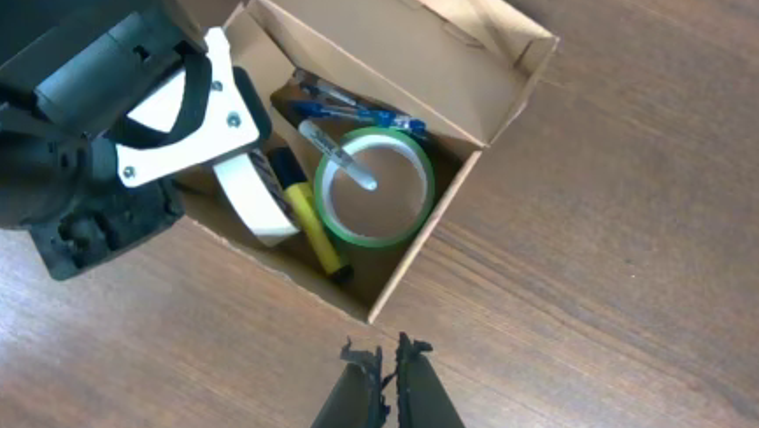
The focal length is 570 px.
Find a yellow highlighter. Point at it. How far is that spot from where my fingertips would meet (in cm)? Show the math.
Where the fingertips would meet: pixel (390, 381), depth ≈ 9.5 cm
Yellow highlighter: pixel (284, 164), depth ≈ 45.8 cm
Forward = object depth − fingertip depth = 45.8 − 9.5 = 36.3 cm
Right of the fingertips ≈ -8.5 cm
Down from the fingertips ≈ -4.1 cm
Straight-line distance = √(forward² + right² + down²) = √(36.3² + (-8.5)² + (-4.1)²) = 37.5 cm
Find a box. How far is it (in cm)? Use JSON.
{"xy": [363, 13], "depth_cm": 43.2}
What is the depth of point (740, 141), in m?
0.48
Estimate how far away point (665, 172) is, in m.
0.47
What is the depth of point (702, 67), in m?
0.48
